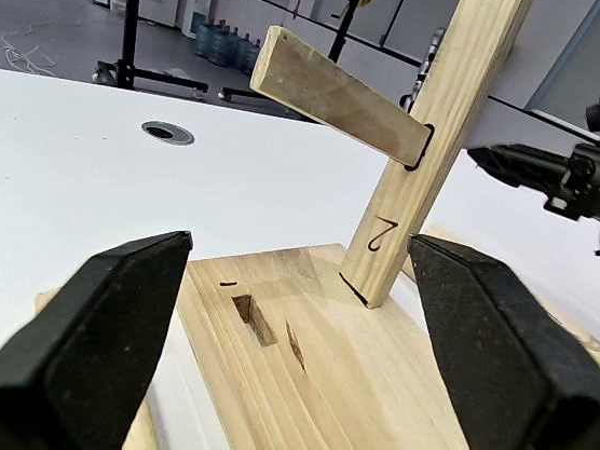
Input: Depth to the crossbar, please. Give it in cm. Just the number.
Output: 14.9
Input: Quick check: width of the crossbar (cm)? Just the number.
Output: 2.4
